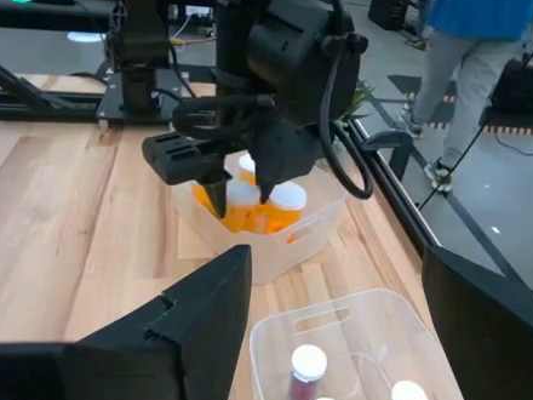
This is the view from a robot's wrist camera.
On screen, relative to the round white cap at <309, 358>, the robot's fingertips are higher.
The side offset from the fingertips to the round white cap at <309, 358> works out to 0.7 cm left.
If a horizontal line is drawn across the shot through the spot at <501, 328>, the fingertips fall above it.
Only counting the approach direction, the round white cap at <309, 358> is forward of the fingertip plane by 13.8 cm.
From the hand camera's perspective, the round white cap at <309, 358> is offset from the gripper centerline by 16.6 cm down.
